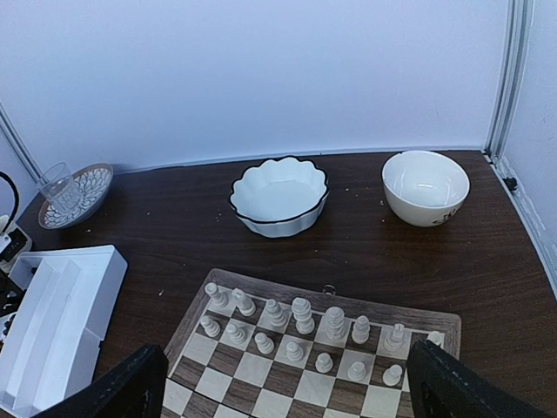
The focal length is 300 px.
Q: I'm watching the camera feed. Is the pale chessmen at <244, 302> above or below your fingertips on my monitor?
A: Above.
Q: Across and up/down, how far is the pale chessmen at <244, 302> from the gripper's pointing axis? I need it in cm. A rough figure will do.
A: Left by 4 centimeters, then down by 11 centimeters.
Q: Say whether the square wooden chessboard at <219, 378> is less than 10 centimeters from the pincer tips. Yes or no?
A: No.
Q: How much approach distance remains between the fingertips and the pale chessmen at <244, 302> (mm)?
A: 154 millimeters.
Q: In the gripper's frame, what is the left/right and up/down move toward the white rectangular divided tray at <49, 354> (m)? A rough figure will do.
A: Left by 0.34 meters, then down by 0.23 meters.
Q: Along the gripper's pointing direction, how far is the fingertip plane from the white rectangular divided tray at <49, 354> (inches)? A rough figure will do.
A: 5 inches.
